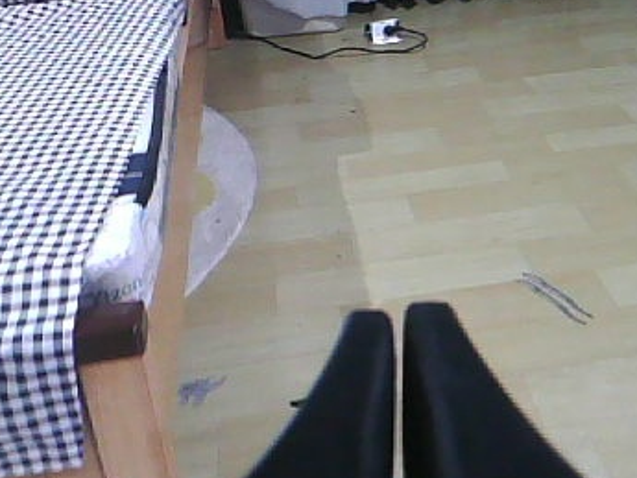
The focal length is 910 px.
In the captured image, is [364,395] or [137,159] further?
[137,159]

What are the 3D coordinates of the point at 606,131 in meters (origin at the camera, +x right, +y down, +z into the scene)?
(0.723, -0.266, 2.240)

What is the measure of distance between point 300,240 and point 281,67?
3.263 feet

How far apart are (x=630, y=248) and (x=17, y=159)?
46.29 inches

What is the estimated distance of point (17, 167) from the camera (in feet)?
4.021

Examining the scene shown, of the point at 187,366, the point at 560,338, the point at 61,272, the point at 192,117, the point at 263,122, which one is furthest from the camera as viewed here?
the point at 263,122

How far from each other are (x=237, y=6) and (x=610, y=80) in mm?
1241

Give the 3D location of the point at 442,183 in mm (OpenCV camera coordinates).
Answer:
(286, -126, 2095)

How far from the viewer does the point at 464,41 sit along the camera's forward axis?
284.9 cm

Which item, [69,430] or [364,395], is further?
[69,430]

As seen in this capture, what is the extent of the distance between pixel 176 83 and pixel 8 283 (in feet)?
2.279

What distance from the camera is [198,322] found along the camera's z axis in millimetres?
1737

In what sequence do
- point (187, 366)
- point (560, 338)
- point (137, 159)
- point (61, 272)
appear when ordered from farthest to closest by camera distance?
point (187, 366) → point (560, 338) → point (137, 159) → point (61, 272)

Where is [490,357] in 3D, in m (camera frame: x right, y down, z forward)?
(0.296, 0.203, 1.585)

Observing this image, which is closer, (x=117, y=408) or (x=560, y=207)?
(x=117, y=408)

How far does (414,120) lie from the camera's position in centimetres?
238.7

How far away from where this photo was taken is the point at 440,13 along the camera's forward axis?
3.094 meters

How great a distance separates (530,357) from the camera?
1576mm

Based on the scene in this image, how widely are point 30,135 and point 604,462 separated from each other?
35.53 inches

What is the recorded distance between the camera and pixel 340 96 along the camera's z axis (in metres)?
2.555

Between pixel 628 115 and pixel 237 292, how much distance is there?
1.165 metres

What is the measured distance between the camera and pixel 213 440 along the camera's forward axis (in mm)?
1479

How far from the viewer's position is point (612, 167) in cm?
209.2
